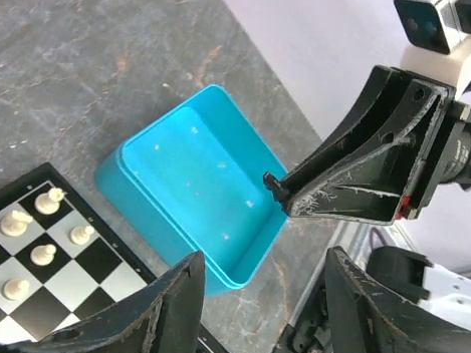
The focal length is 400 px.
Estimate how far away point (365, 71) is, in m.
0.645
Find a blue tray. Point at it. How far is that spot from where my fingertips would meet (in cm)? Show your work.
Where the fingertips would meet: at (263, 260), depth ≈ 14.9 cm
Blue tray: at (184, 180), depth ≈ 45.9 cm
Ahead = object depth - fingertip depth = 45.9 - 14.9 = 31.0 cm
Right of the fingertips ≈ -9.7 cm
Down from the fingertips ≈ -5.3 cm
Total distance = √(ahead² + right² + down²) = √(31.0² + (-9.7)² + (-5.3)²) = 32.9 cm
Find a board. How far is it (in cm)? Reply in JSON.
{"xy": [89, 275], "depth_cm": 33.6}
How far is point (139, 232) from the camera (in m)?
0.398
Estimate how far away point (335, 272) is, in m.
0.123
